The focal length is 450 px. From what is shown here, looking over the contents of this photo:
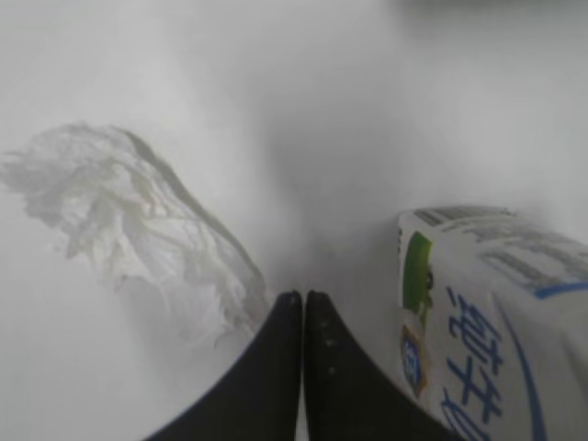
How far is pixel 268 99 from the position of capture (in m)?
0.15

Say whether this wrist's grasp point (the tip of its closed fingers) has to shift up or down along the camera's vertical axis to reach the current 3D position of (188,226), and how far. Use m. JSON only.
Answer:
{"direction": "up", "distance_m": 0.026}

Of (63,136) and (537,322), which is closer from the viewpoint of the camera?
(537,322)

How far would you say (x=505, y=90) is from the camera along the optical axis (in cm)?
15.5

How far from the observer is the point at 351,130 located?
15.5 cm

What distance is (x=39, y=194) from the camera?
114mm

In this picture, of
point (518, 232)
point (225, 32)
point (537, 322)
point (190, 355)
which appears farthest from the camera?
point (190, 355)

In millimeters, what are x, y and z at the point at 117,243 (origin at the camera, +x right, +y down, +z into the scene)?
(-54, 11, 135)

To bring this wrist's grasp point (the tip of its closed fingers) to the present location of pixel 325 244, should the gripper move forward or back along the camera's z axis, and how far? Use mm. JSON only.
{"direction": "forward", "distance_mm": 44}

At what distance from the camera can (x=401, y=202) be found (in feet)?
0.53

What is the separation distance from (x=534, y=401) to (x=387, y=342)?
3.38 inches

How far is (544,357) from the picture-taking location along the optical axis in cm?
8.5

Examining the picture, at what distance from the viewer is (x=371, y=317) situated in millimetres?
171

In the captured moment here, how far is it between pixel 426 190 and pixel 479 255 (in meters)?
0.05

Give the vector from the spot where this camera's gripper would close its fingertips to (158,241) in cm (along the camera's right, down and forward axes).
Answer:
(-4.4, -2.2, 1.8)

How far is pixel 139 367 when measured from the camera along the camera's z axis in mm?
171

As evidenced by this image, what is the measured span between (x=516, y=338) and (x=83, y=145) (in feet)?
0.42

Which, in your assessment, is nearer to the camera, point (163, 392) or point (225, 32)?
point (225, 32)

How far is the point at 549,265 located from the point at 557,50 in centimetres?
8.9

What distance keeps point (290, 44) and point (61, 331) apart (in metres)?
0.13

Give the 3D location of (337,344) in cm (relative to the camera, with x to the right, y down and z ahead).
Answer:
(0.8, 2.7, 9.0)

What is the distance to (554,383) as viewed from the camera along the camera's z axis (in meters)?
0.08

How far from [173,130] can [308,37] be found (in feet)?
0.18

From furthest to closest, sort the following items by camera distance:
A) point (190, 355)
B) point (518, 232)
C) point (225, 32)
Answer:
point (190, 355) → point (225, 32) → point (518, 232)

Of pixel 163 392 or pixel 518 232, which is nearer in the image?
pixel 518 232

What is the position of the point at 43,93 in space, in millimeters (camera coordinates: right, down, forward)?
(-83, -37, 148)

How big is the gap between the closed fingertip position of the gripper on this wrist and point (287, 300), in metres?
0.01
